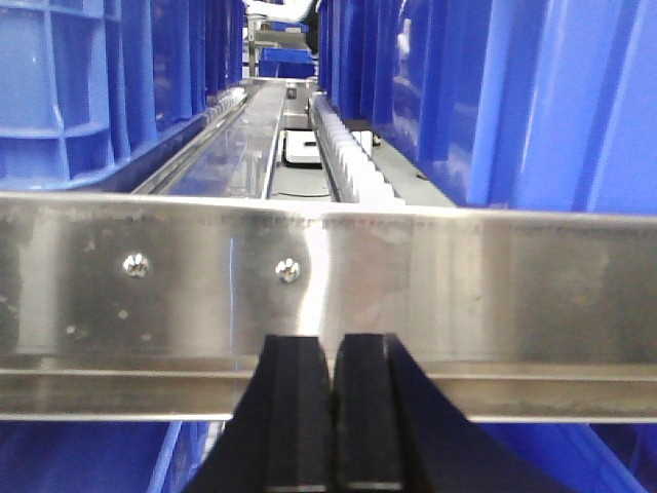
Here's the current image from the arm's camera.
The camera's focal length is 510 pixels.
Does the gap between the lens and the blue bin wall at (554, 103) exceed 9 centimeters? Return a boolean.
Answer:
true
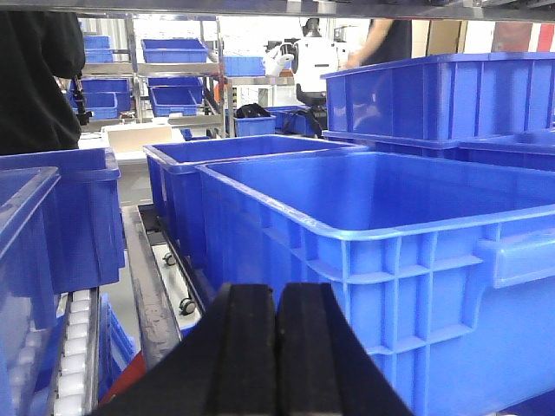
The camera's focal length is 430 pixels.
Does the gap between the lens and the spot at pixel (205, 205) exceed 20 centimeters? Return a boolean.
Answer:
true
